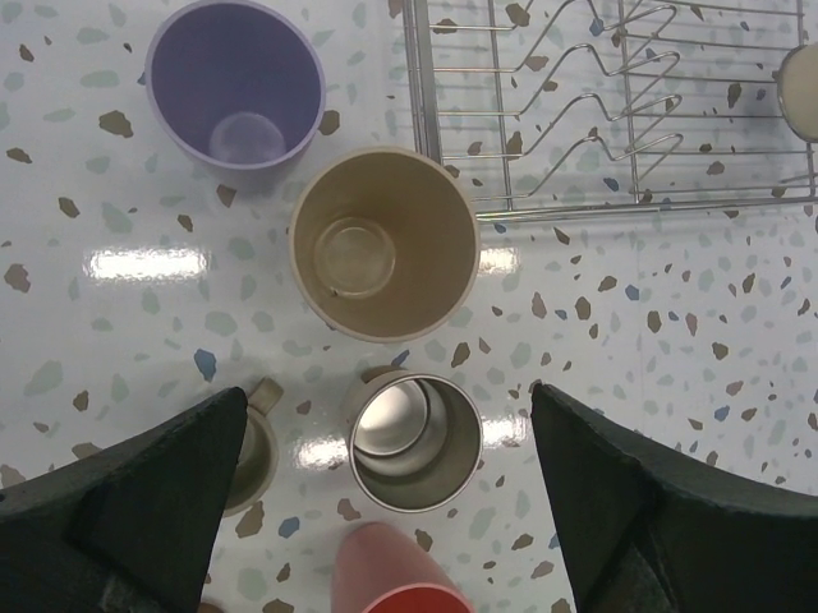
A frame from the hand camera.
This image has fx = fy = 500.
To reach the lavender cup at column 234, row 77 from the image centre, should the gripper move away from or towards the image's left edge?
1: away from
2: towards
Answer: 2
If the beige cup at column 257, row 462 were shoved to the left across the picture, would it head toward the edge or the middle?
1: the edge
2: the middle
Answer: 1
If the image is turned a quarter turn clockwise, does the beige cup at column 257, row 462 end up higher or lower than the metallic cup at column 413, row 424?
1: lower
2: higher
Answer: 2
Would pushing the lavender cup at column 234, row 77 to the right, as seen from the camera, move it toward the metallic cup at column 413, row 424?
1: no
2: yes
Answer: 2
